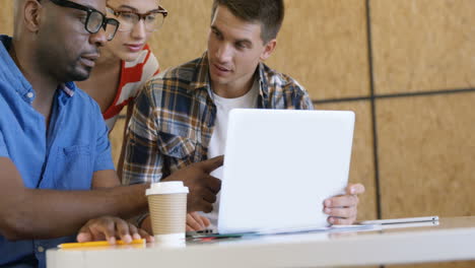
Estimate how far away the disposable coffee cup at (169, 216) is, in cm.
205.1
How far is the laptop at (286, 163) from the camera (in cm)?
222.5
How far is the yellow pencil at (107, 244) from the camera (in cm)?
196.5
